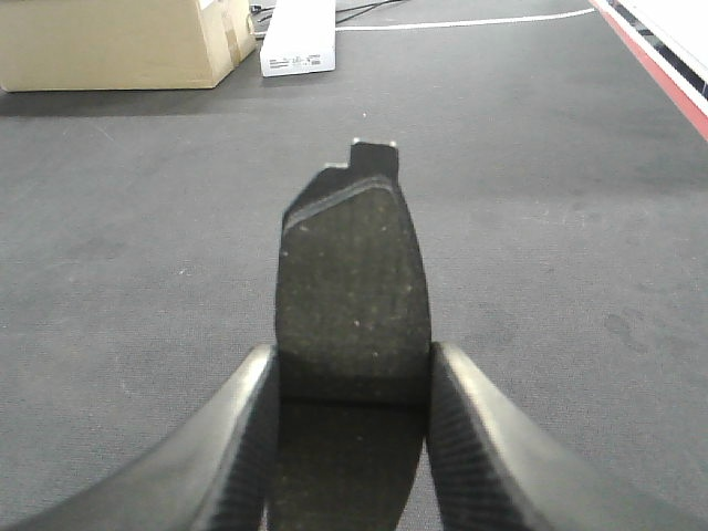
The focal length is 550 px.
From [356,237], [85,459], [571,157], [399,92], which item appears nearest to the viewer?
[356,237]

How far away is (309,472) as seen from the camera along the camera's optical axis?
0.404 ft

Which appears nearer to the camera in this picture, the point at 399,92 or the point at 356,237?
the point at 356,237

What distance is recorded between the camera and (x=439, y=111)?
85.3 centimetres

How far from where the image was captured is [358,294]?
0.386ft

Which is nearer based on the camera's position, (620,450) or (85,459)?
(620,450)

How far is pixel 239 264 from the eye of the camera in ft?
1.894

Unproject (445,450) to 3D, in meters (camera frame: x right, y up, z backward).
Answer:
(0.017, -0.038, -0.103)

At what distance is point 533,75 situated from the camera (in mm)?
932

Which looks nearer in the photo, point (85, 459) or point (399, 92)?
point (85, 459)

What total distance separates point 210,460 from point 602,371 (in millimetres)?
415

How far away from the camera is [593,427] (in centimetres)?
38.6

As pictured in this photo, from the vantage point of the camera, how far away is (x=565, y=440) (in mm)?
381

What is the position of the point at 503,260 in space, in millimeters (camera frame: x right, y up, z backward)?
(150, -12, -543)

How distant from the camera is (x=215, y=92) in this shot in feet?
3.305

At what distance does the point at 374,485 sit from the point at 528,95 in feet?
2.771

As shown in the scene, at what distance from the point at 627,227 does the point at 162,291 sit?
1.576 ft

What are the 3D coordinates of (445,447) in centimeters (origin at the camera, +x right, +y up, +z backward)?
(1.7, -3.7, -10.3)

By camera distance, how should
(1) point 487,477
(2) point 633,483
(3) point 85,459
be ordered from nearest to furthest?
(1) point 487,477 → (2) point 633,483 → (3) point 85,459

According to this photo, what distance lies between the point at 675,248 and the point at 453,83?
1.686ft

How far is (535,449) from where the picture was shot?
0.078m

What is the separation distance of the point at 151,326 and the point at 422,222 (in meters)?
0.299

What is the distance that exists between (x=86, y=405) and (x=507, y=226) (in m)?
0.434
